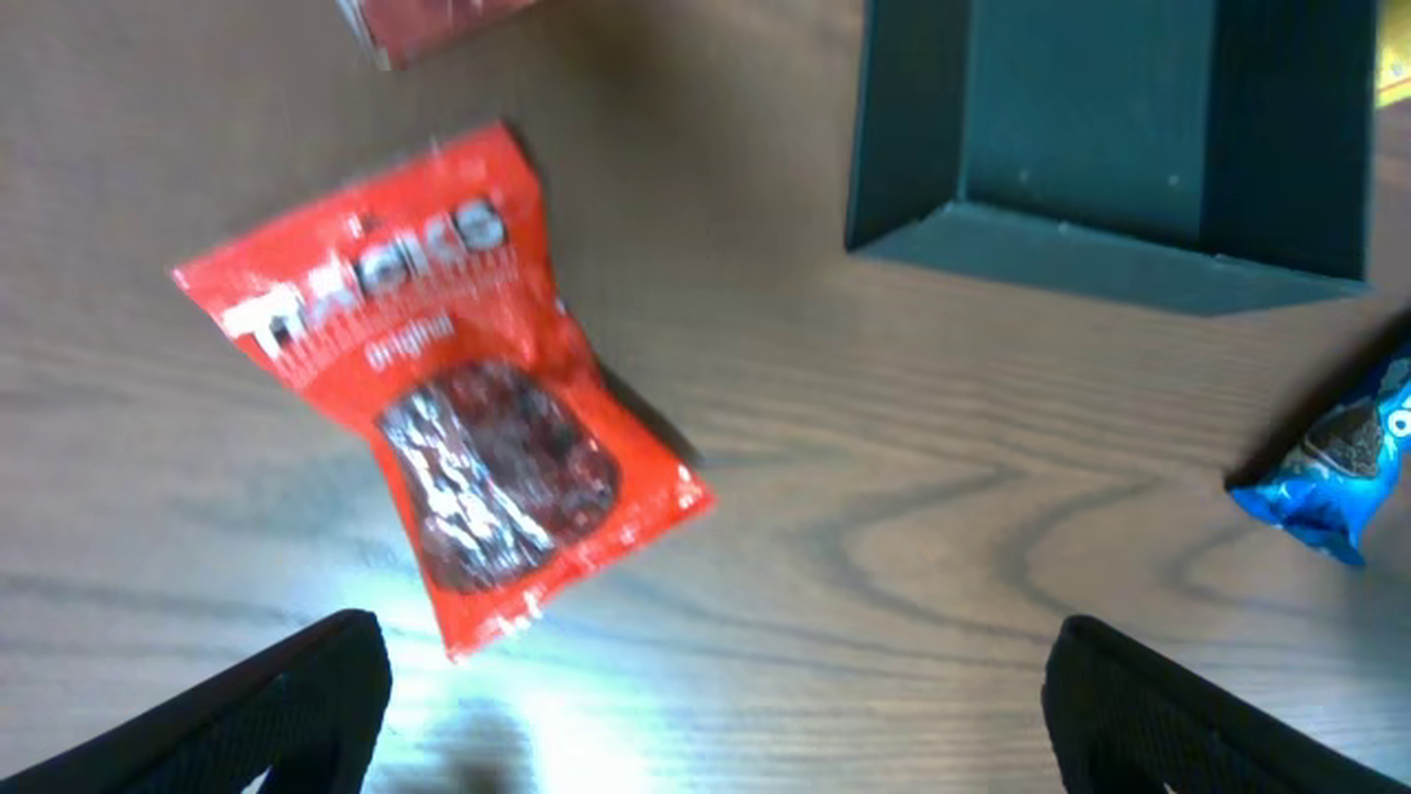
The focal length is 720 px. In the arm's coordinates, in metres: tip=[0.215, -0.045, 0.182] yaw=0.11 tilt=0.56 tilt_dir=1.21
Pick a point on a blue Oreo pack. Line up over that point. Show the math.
Blue Oreo pack: pixel (1319, 495)
Going straight down, the gripper lands at: (577, 509)
Gap right in the image: about 0.350 m
Gap up in the image: about 0.002 m
Image right, in the arm's axes = (cos(yaw), sin(yaw)) = (cos(0.11), sin(0.11)) = (0.994, 0.110)
Image up, in the arm's axes = (-sin(yaw), cos(yaw)) = (-0.110, 0.994)
Move = gap right * image right + gap up * image up = 0.350 * (0.994, 0.110) + 0.002 * (-0.110, 0.994) = (0.348, 0.040) m
New position = tip + move = (0.215, -0.045) + (0.348, 0.040) = (0.563, -0.005) m
Length of the move = sqrt(0.348^2 + 0.040^2) = 0.350 m
Already lined up (within 0.02 m)? 0.350 >= 0.02, so no
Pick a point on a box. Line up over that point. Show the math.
Box: pixel (1114, 144)
Going straight down, the gripper lands at: (577, 509)
Gap right in the image: about 0.261 m
Gap up in the image: about 0.173 m
Image right, in the arm's axes = (cos(yaw), sin(yaw)) = (cos(0.11), sin(0.11)) = (0.994, 0.110)
Image up, in the arm's axes = (-sin(yaw), cos(yaw)) = (-0.110, 0.994)
Move = gap right * image right + gap up * image up = 0.261 * (0.994, 0.110) + 0.173 * (-0.110, 0.994) = (0.240, 0.201) m
New position = tip + move = (0.215, -0.045) + (0.240, 0.201) = (0.455, 0.156) m
Length of the move = sqrt(0.240^2 + 0.201^2) = 0.313 m
Already lined up (within 0.02 m)? 0.313 >= 0.02, so no
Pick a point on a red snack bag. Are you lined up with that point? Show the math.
Red snack bag: pixel (384, 296)
Going straight down, the gripper lands at: (577, 509)
Gap right in the image: about -0.065 m
Gap up in the image: about 0.071 m
Image right, in the arm's axes = (cos(yaw), sin(yaw)) = (cos(0.11), sin(0.11)) = (0.994, 0.110)
Image up, in the arm's axes = (-sin(yaw), cos(yaw)) = (-0.110, 0.994)
Move = gap right * image right + gap up * image up = -0.065 * (0.994, 0.110) + 0.071 * (-0.110, 0.994) = (-0.072, 0.063) m
New position = tip + move = (0.215, -0.045) + (-0.072, 0.063) = (0.143, 0.018) m
Length of the move = sqrt((-0.072)^2 + 0.063^2) = 0.096 m
Lined up (within 0.02 m)? 0.096 >= 0.02, so no
